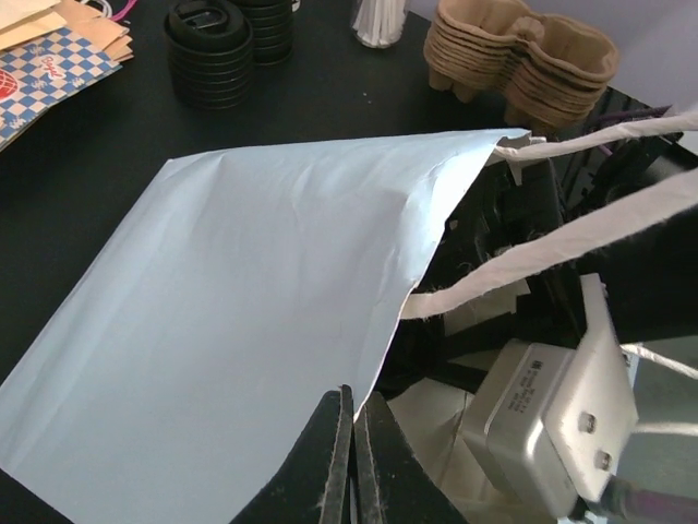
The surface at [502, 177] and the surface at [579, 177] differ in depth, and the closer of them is the surface at [502, 177].
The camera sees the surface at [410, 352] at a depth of 25.2 cm.
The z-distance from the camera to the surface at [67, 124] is 43.0 cm.
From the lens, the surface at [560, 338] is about 14.9 cm away.
